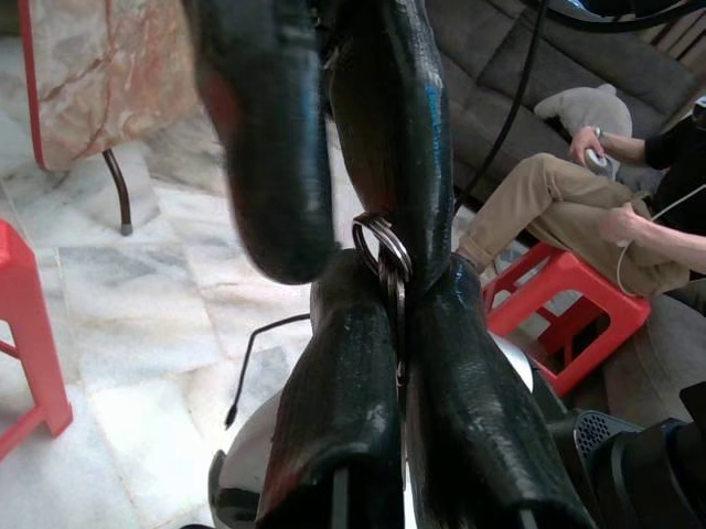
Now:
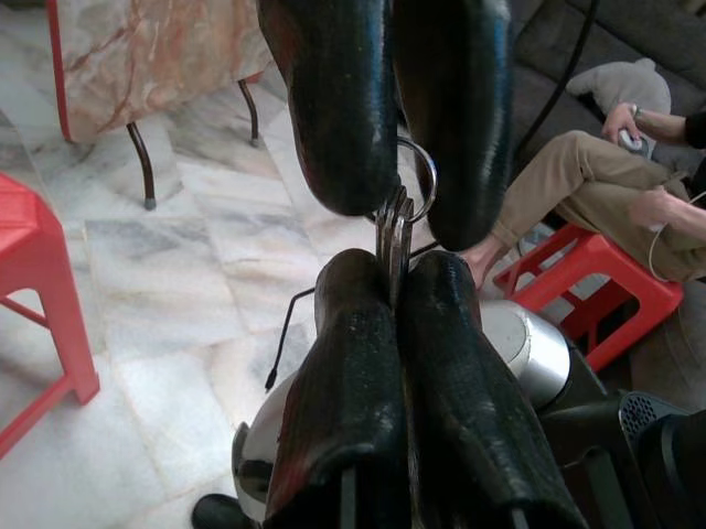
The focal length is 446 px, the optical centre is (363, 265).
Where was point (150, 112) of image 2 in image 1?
[126, 140]
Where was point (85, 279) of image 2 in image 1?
[58, 306]
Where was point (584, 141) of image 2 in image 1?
[550, 163]
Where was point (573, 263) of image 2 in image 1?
[546, 281]
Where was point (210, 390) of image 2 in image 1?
[187, 417]
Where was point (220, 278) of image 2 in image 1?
[197, 302]
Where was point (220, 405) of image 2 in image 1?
[197, 431]
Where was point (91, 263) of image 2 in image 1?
[64, 291]
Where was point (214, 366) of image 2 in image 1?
[192, 392]
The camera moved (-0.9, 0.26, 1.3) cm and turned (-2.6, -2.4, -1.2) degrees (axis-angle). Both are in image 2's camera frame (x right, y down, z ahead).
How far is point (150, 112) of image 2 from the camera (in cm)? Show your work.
Match in image 1: (126, 140)
Lens distortion: small
Corrected for the turn = (126, 140) rotated by (2.6, 2.4, 1.2) degrees = (149, 116)
Disparity in y = 116 - 112 = 4 px, too small to triangulate
Depth: about 84.9 cm
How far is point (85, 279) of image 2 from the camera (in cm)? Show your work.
Match in image 1: (58, 306)
Lens distortion: small
Corrected for the turn = (58, 306) rotated by (2.6, 2.4, 1.2) degrees = (85, 279)
Disparity in x = 85 - 85 = 0 px, too small to triangulate
Depth: about 88.0 cm
